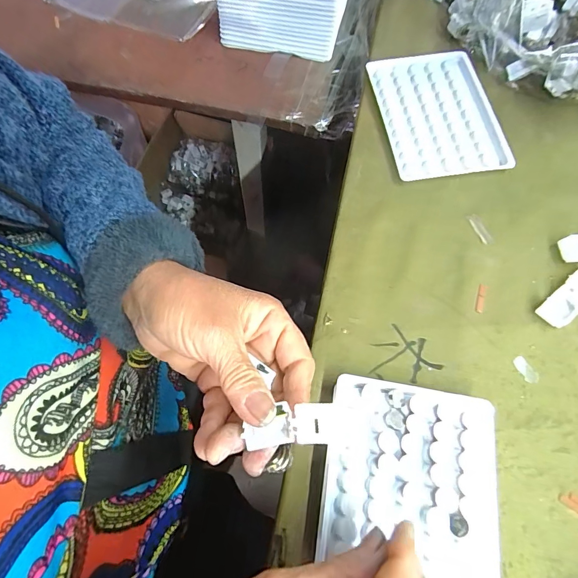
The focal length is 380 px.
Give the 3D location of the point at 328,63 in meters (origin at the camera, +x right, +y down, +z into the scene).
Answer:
(0.043, -0.248, 0.393)

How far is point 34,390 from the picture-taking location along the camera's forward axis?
8.32 inches

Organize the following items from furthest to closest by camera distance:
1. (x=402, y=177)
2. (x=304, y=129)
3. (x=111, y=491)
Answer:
(x=304, y=129) → (x=402, y=177) → (x=111, y=491)

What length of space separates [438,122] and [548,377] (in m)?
0.214

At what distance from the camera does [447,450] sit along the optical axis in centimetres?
23.4

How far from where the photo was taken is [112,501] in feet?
0.946

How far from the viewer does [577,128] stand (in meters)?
0.322

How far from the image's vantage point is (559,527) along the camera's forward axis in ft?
0.791

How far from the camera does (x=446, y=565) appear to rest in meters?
0.226

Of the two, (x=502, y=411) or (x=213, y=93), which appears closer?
(x=502, y=411)

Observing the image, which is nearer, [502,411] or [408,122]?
[502,411]

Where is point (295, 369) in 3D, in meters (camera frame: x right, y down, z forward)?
(0.003, 0.045, 0.223)

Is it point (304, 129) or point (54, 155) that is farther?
point (304, 129)

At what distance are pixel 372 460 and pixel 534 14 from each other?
35.6 cm

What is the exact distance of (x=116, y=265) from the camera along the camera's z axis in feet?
0.711

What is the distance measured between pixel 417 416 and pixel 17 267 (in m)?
0.254

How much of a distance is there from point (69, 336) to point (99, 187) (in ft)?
0.355

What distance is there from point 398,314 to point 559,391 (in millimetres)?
110

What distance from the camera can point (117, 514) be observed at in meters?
0.294

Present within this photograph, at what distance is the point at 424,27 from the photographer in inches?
14.73

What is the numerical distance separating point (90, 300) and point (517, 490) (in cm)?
28.2

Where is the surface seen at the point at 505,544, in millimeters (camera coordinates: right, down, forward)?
(124, 145, 239)

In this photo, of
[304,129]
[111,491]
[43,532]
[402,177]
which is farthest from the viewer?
[304,129]
